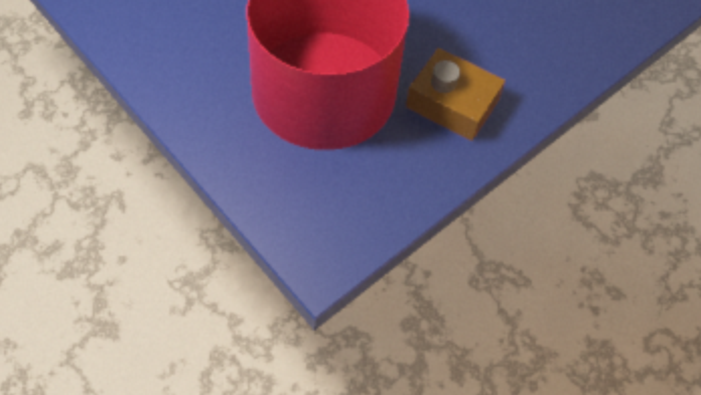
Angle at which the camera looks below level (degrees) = 61
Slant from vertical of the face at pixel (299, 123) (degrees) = 0
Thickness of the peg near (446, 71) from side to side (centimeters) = 3
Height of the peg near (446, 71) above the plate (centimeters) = 2
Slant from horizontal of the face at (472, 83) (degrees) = 0
